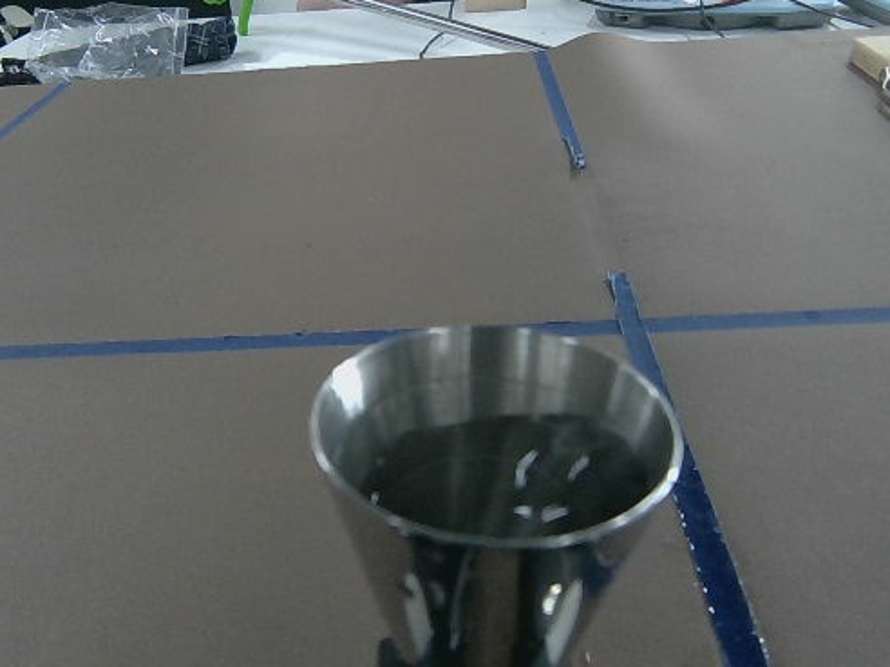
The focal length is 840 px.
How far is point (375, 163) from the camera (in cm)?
50.9
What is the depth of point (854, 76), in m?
0.573
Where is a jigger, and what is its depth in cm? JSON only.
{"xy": [498, 460], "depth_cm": 18.5}
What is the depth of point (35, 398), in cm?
32.8
